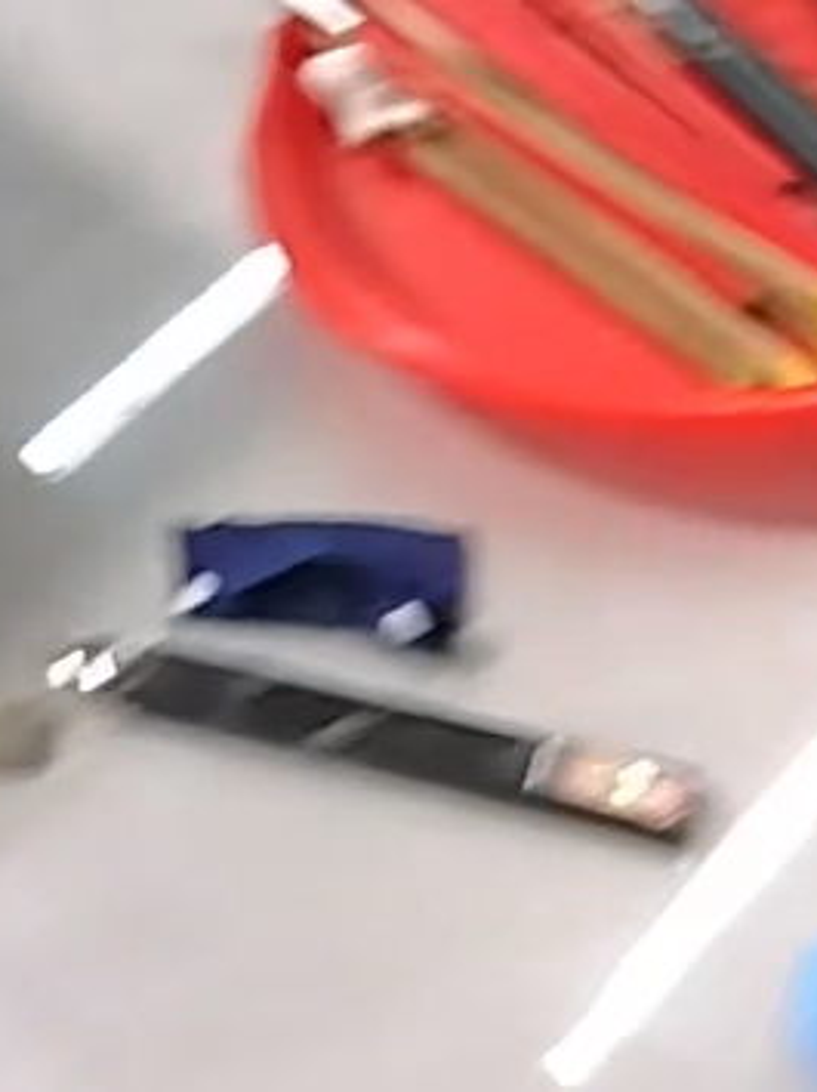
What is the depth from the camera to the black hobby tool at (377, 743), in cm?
35.1
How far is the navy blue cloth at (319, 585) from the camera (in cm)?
36.9
